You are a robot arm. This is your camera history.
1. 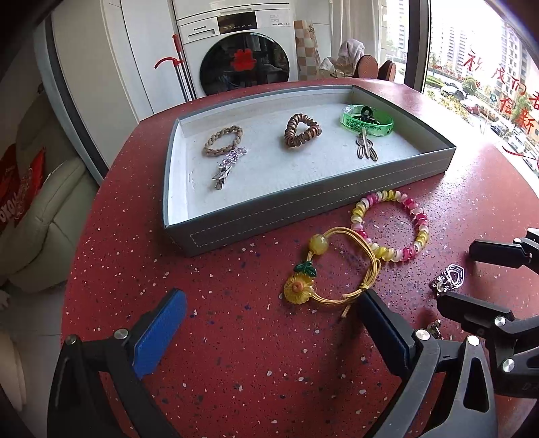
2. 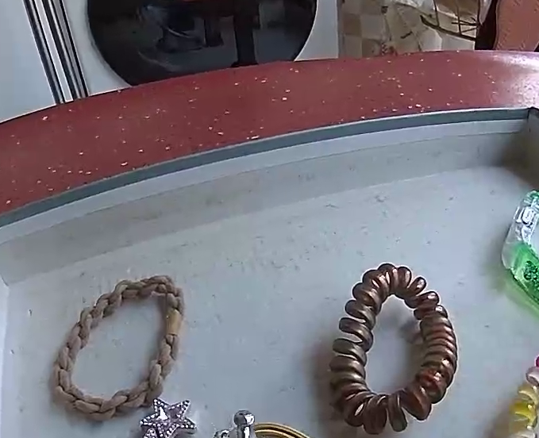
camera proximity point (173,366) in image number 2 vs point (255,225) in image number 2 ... point (173,366) in image number 2
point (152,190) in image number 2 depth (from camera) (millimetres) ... 203
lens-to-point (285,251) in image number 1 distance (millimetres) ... 140
